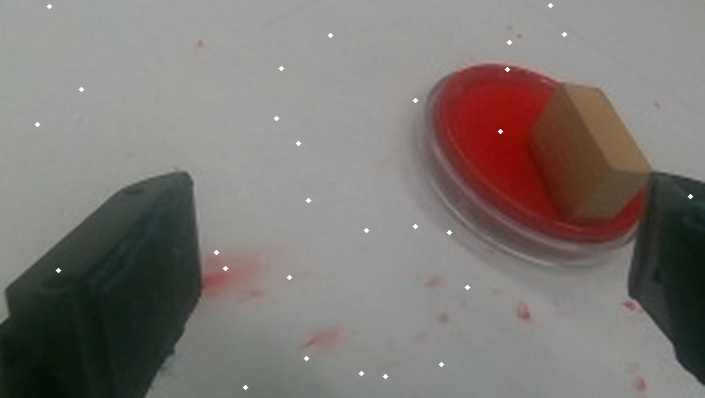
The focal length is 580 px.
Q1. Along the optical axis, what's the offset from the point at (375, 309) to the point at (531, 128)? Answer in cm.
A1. 4.3

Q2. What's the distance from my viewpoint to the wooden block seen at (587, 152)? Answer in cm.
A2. 15.6

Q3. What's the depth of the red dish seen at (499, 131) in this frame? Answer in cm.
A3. 18.3

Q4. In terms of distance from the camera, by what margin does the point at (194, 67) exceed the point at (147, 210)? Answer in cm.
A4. 10.1

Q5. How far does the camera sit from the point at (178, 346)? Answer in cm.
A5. 12.7

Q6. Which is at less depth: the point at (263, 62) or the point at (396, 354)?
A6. point at (396, 354)

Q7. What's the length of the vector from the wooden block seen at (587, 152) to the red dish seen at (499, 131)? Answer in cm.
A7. 3.4

